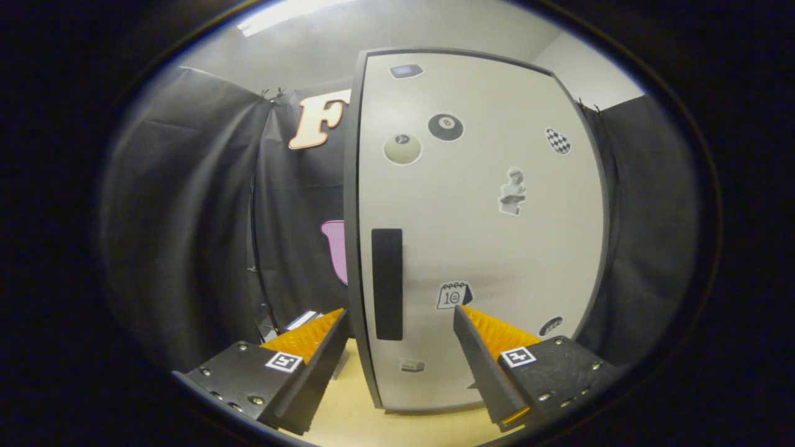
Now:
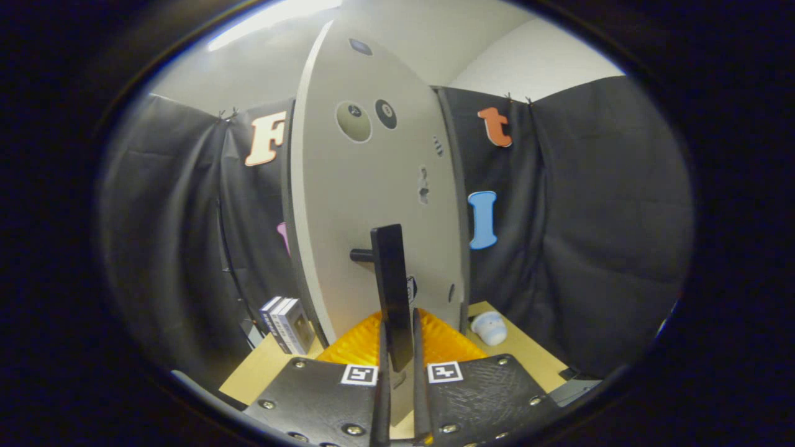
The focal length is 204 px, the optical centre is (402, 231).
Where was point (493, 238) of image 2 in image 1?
hidden
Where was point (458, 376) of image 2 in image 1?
on the gripper
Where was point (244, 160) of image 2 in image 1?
[287, 143]
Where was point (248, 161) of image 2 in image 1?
[292, 144]
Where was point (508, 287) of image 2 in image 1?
hidden
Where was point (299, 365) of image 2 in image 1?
on the gripper
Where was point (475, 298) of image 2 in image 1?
hidden
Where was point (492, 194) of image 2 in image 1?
hidden
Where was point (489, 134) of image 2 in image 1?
hidden
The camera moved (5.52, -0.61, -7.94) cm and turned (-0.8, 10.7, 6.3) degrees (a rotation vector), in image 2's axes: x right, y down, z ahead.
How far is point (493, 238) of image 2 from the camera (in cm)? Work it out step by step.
Same point in image 1: hidden, so can't triangulate
Depth by eye ≈ 91.7 cm
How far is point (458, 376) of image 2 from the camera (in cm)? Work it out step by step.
Same point in image 1: it moves with the camera, so can't triangulate
Depth by eye ≈ 6.0 cm
